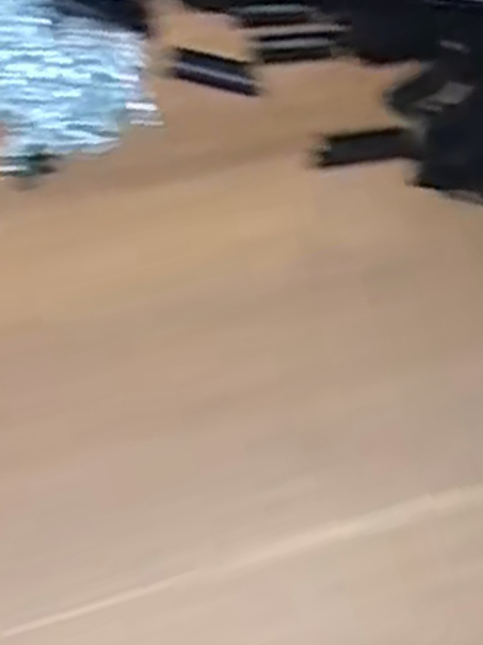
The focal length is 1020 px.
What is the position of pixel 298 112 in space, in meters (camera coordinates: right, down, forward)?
(0.021, -0.075, 0.367)

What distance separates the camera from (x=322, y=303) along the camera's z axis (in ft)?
1.122

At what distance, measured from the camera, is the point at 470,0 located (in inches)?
15.22

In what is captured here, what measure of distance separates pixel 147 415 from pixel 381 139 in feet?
0.418

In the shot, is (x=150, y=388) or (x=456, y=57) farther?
(x=456, y=57)

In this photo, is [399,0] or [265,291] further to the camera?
[399,0]

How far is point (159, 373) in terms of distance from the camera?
33.9 centimetres

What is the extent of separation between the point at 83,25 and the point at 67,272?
0.100 metres

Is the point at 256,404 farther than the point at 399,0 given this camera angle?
No

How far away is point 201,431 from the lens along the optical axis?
0.334m

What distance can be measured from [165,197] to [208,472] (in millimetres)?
97

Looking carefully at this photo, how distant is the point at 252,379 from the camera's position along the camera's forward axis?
1.109 feet

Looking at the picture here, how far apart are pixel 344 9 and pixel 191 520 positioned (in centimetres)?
20.0

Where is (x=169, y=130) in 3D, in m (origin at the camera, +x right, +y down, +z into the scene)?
(-0.025, -0.068, 0.366)

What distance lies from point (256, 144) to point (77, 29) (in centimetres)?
8.1

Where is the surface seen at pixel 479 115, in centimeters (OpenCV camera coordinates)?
(8.5, -7.4, 36.2)

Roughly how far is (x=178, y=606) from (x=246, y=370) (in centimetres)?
7.9

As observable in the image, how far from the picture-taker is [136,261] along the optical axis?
35.0 cm

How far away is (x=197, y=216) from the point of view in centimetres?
35.5

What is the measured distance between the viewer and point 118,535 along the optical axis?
0.320 metres

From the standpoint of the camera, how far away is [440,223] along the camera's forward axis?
34.3cm
